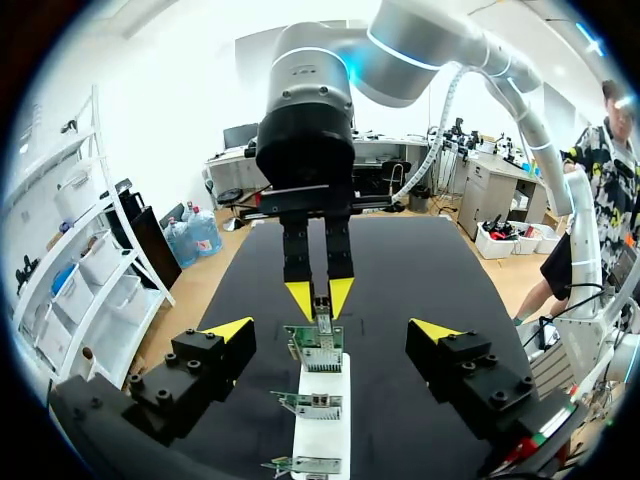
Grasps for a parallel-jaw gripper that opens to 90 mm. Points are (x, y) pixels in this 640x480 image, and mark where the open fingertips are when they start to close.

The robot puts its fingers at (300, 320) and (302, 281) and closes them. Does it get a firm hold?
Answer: No

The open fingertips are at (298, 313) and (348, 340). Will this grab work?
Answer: Yes

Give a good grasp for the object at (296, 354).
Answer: [[271, 323], [352, 324]]

